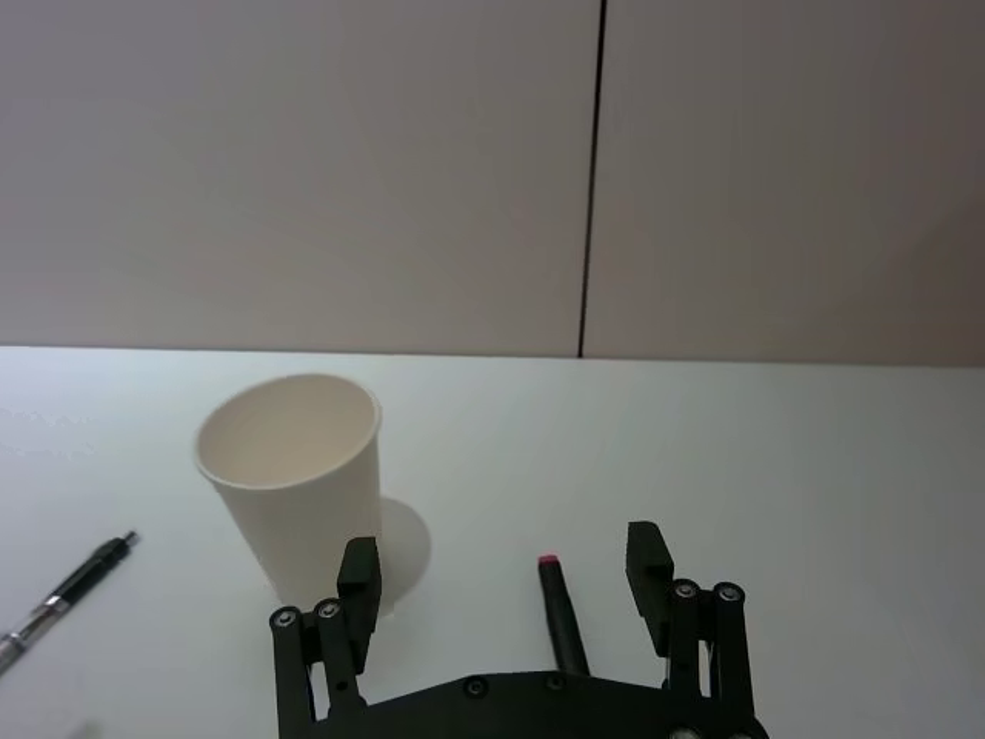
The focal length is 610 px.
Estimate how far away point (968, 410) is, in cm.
46.7
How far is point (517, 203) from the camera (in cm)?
46.4
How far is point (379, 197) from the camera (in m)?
0.470
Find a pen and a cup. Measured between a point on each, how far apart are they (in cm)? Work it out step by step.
Pen: at (70, 588), depth ≈ 34.7 cm
Cup: at (288, 454), depth ≈ 34.6 cm
Gap across the image ≈ 14.9 cm
Depth gap = 34.7 − 34.6 = 0.1 cm
Total distance = √(gap across the image² + depth gap²) = √(14.9² + 0.1²) = 14.9 cm
